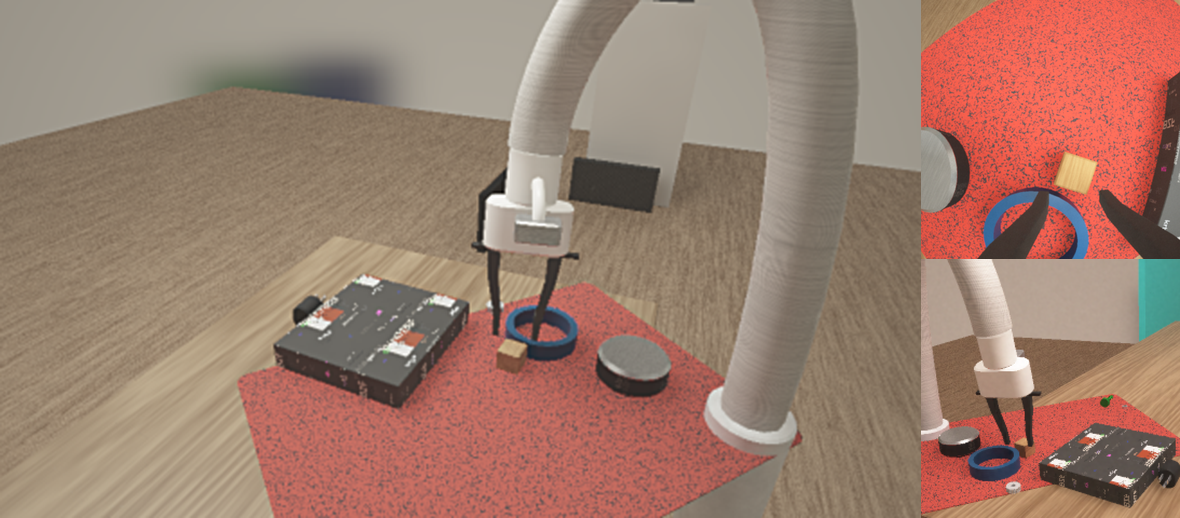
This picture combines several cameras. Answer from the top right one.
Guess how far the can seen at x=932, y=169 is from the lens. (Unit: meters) Close to 0.143 meters.
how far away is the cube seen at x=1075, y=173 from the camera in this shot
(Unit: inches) Maybe 5.7 inches.
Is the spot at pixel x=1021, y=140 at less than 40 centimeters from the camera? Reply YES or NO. YES
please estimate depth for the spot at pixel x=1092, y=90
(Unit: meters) Somewhere near 0.186 meters.
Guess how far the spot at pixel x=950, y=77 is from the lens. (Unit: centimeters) Maybe 19.5 centimeters.
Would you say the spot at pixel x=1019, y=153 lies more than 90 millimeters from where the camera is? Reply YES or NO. YES
